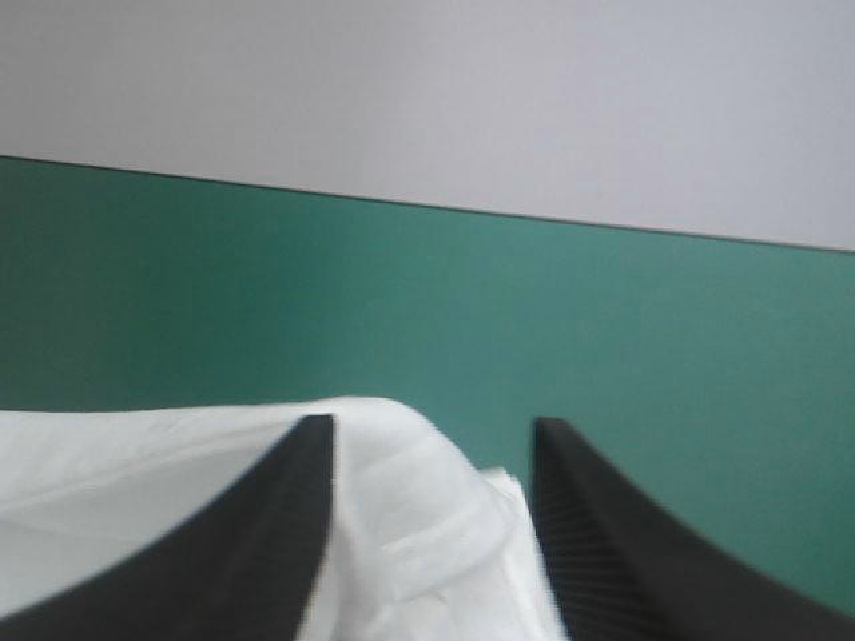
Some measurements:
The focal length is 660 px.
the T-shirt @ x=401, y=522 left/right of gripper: left
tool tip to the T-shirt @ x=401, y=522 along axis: 0.152 m
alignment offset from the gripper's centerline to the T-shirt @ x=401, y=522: left by 0.014 m / down by 0.142 m
